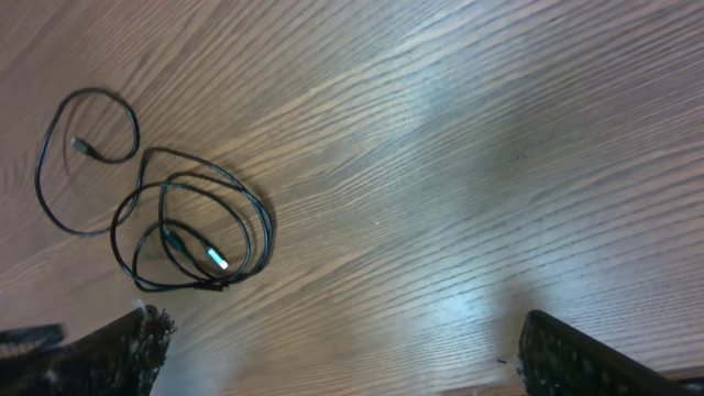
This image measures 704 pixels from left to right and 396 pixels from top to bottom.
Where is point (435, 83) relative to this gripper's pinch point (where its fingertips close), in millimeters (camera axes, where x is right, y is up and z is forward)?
(72, 130, 203)

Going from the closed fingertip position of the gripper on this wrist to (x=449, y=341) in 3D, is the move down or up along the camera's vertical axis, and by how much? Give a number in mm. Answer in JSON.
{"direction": "down", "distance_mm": 116}

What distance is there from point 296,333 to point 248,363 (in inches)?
3.91

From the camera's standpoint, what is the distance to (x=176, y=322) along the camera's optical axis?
0.489 metres

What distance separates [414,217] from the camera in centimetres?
34.0

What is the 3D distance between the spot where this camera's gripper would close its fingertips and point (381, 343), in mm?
329

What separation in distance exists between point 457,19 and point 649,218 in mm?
220

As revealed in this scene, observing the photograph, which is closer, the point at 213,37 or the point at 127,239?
the point at 213,37

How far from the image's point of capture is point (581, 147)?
280 mm

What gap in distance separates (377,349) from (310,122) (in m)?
0.259

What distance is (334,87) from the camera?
1.064ft

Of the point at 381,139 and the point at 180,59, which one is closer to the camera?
the point at 381,139

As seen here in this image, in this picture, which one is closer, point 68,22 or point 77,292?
point 68,22

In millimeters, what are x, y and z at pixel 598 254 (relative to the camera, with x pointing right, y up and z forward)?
(212, -49, 300)

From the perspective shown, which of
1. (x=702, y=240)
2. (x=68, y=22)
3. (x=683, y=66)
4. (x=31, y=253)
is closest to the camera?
(x=683, y=66)

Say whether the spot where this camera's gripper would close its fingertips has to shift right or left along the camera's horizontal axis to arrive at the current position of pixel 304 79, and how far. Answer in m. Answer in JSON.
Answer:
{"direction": "left", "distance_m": 0.042}

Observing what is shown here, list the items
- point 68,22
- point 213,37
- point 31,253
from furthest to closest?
point 31,253
point 68,22
point 213,37

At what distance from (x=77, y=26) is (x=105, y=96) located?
76 millimetres

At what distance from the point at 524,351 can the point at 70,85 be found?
20.71 inches

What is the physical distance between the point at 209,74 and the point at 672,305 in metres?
0.468

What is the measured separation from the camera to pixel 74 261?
1.695ft

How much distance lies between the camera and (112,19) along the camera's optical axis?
0.374 metres

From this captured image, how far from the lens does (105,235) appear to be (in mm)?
479

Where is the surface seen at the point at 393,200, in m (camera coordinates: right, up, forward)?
(0.042, -0.004, 0.341)

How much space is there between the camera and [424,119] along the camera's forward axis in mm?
310

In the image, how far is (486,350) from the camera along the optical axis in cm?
36.0

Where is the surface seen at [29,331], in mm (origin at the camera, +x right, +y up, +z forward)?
(-288, -122, 319)
